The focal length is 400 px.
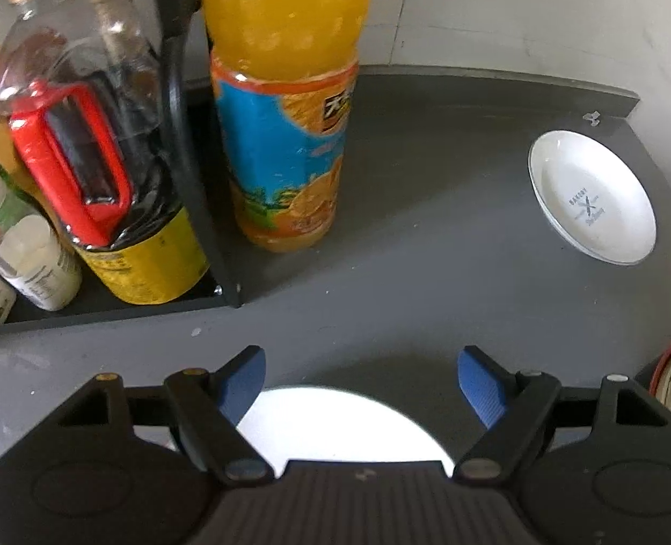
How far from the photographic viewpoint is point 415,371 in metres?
0.291

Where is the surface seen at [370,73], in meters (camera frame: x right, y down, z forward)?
(0.033, -0.202, 0.368)

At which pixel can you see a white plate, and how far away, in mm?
[338,422], 247 mm

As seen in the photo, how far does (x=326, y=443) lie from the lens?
249mm

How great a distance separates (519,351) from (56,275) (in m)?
0.375

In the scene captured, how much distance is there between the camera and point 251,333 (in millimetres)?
294

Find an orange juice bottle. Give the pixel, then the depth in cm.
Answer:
(286, 76), 17.1 cm

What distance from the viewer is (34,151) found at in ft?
0.433

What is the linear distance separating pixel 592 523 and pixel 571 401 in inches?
1.83

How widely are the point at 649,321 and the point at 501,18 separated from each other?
36.1 centimetres

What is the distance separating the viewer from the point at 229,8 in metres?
0.138

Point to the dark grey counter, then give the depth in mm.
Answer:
(421,243), 340 mm

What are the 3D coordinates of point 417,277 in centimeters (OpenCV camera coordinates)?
(6.8, 0.4, 32.5)

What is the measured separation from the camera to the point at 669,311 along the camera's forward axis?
330 mm

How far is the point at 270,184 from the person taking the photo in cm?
23.8

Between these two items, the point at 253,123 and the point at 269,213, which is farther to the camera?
the point at 269,213

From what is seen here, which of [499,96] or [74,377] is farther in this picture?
[499,96]

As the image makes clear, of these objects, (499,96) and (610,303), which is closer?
(610,303)

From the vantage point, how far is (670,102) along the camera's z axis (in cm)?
46.6

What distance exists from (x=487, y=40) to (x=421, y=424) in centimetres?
38.6
